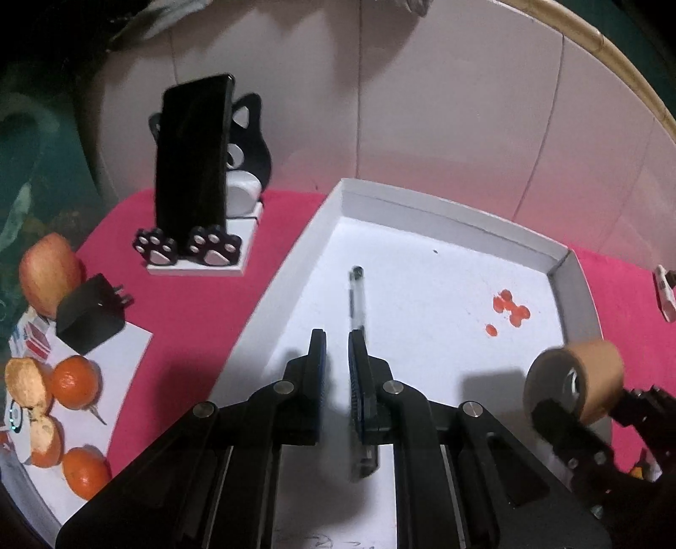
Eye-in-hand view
(1) What's the z-distance of the point at (414,251) from the camera (inches)?
Solution: 8.8 in.
(2) how far apart the point at (354,437) and the point at (414,251)
Answer in inches.
Solution: Just about 6.3 in.
(3) Looking at this photo, what's the depth of the point at (421,387) (inches)?
Solution: 5.8 in from the camera.
